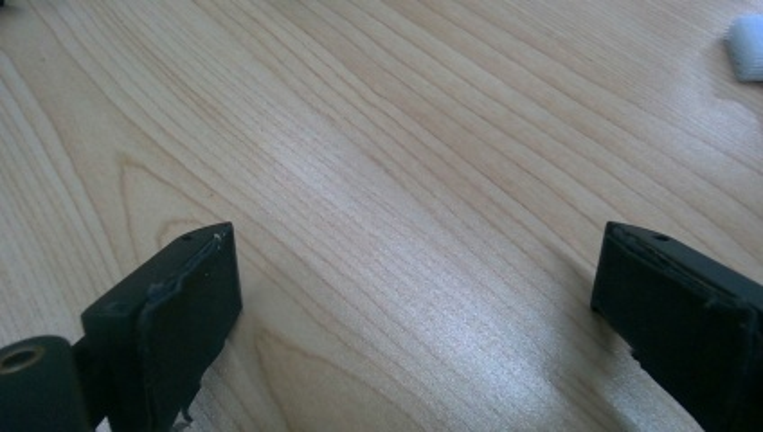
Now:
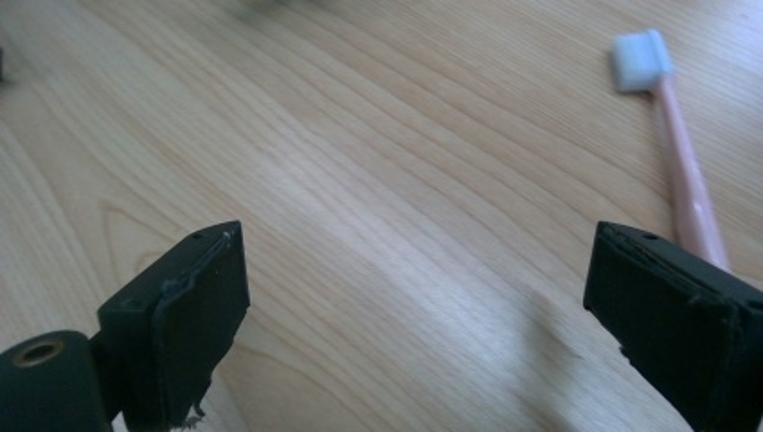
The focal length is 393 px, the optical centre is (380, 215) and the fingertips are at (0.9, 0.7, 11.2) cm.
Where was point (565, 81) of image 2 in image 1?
[675, 65]
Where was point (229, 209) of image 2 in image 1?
[275, 175]
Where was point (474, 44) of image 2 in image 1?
[564, 14]
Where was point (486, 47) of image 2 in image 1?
[578, 19]
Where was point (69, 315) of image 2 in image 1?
[70, 288]
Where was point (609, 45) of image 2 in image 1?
[723, 30]
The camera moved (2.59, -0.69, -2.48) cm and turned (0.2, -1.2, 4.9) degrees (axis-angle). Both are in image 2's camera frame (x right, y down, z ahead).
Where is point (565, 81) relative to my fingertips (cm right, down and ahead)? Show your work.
In image 1: (675, 65)
Lens distortion: small
Corrected for the turn = (675, 65) rotated by (-0.2, 1.2, -4.9) degrees = (673, 39)
Shift in x = 673 - 565 = 108 px
Pixels from centre = 673 - 380 = 293 px
Depth = (focal length * move right - pixels from centre * move ahead) / shift = (393 * 2.59 - 293 * (-2.48)) / 108 = (1017.87 - (-726.64)) / 108 = 1744.51 / 108 = 16.2 cm
Right of the camera = (x - centre x) * depth / focal length = (565 - 380) * 16.2 / 393 = 7.6 cm
Down from the camera = (y - centre y) * depth / focal length = (81 - 215) * 16.2 / 393 = -5.5 cm
Offset = (right, down, depth) - fingertips = (7.6, -5.5, 16.2) - (0.9, 0.7, 11.2) = (6.7, -6.2, 5.0) cm
Would the fingertips close on that exact spot? no
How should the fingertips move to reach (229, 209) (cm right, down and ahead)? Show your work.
In image 1: (275, 175)
Lens distortion: small
Corrected for the turn = (275, 175) rotated by (-0.2, 1.2, -4.9) degrees = (281, 185)
Shift in x = 281 - 229 = 52 px
Pixels from centre = 281 - 380 = -99 px
Depth = (focal length * move right - pixels from centre * move ahead) / shift = (393 * 2.59 - (-99) * (-2.48)) / 52 = (1017.87 - 245.52) / 52 = 772.35 / 52 = 14.9 cm
Right of the camera = (x - centre x) * depth / focal length = (229 - 380) * 14.9 / 393 = -5.7 cm
Down from the camera = (y - centre y) * depth / focal length = (209 - 215) * 14.9 / 393 = -0.2 cm
Offset = (right, down, depth) - fingertips = (-5.7, -0.2, 14.9) - (0.9, 0.7, 11.2) = (-6.6, -0.9, 3.7) cm
Would the fingertips close on that exact spot? no
